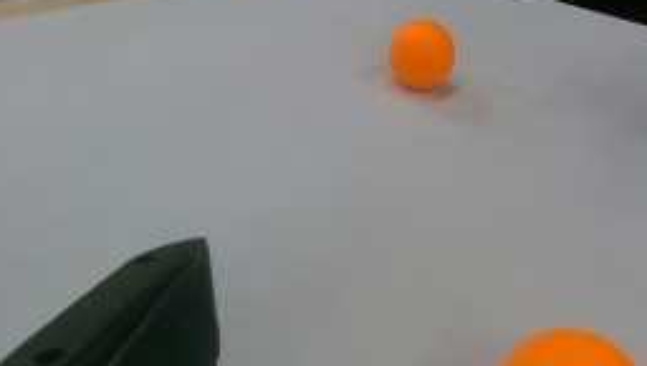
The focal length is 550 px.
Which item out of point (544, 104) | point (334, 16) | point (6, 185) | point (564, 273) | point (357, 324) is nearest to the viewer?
point (357, 324)

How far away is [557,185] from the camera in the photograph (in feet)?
0.837

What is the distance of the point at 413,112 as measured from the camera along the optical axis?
311mm

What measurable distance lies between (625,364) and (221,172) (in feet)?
0.605

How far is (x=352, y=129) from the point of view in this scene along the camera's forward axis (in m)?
0.292

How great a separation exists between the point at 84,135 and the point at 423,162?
16.1cm

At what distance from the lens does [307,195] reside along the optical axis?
0.801ft

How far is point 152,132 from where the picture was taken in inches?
11.13

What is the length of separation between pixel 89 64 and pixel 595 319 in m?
0.301

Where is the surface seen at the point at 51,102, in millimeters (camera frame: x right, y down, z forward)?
(-135, -40, 302)

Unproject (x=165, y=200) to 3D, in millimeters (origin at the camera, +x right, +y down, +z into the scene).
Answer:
(-64, 8, 239)

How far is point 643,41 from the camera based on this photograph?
43.0 centimetres

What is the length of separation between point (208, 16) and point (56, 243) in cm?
24.3

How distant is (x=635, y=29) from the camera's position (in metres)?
0.455

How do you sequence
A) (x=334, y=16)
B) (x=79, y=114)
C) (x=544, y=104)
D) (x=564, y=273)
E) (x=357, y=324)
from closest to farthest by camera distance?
1. (x=357, y=324)
2. (x=564, y=273)
3. (x=79, y=114)
4. (x=544, y=104)
5. (x=334, y=16)

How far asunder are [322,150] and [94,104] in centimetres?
12.1

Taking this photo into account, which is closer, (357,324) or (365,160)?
(357,324)

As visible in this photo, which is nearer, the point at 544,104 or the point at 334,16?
the point at 544,104

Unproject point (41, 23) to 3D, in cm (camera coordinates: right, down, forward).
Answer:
(-17.5, -9.9, 38.2)

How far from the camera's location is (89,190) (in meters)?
0.244

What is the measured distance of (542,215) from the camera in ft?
0.774

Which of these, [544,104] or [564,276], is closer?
[564,276]

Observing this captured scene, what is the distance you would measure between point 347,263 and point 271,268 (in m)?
0.028
